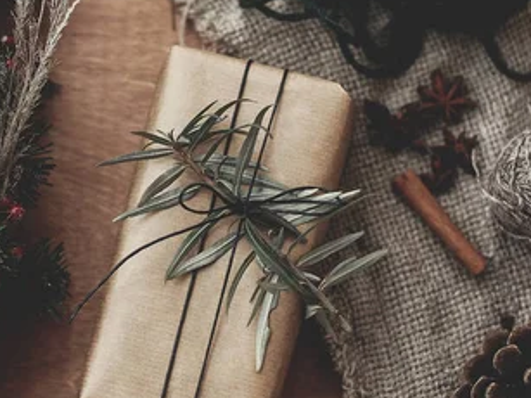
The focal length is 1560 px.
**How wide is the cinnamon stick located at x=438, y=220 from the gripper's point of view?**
About 11 millimeters.

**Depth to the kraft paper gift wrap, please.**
781 millimeters from the camera.

